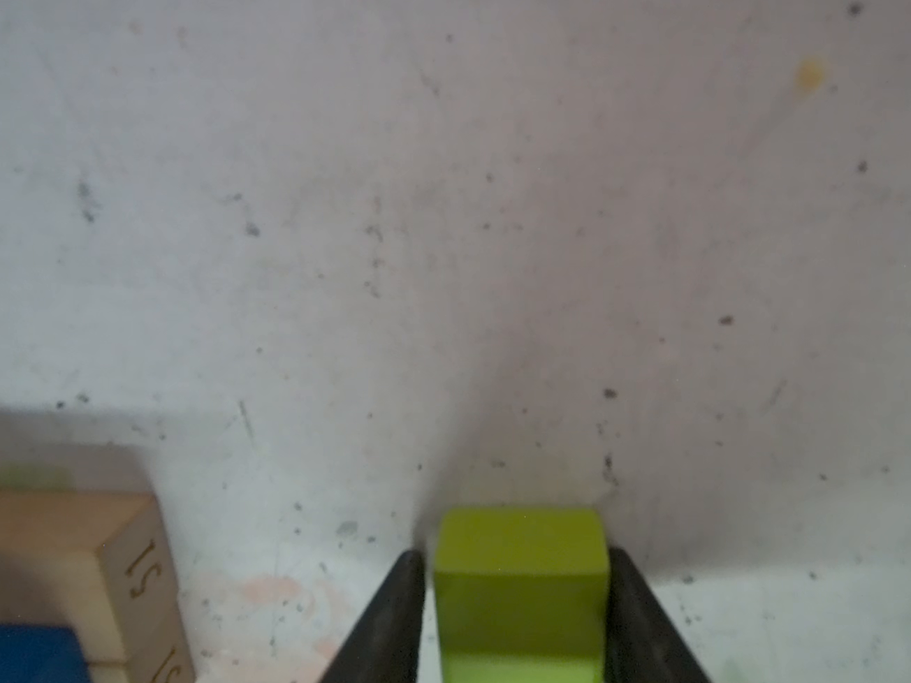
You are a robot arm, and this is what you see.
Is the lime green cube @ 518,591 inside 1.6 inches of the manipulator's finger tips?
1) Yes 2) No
1) Yes
